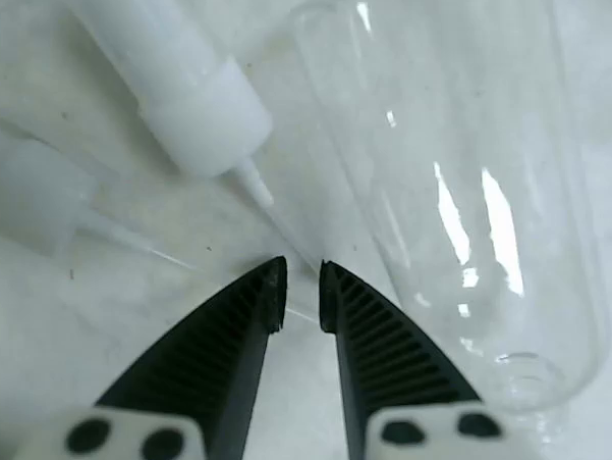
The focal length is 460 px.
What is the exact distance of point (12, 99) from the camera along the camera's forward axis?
11.9 centimetres

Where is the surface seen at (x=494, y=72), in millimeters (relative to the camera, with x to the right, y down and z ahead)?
(50, -42, 120)

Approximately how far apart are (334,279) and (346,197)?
24mm

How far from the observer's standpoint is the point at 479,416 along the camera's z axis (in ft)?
0.247

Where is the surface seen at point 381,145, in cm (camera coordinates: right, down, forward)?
(2.1, -2.3, 12.6)

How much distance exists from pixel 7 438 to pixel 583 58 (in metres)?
0.211

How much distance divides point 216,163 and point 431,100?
0.059 meters

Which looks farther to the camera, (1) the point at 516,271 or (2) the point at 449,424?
(1) the point at 516,271

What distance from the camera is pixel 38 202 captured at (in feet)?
0.391

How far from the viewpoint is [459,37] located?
0.385 ft

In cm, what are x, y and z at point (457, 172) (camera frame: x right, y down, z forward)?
(4.3, -1.6, 12.9)

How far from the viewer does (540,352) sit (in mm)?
151

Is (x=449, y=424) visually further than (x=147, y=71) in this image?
No

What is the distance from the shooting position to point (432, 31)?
0.383 feet

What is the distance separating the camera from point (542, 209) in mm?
133

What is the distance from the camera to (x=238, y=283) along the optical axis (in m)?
0.122

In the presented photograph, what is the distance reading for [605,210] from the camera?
0.134m

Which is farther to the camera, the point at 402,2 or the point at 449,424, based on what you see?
the point at 402,2

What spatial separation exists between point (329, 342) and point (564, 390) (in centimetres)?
8.4

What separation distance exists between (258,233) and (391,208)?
0.130 ft
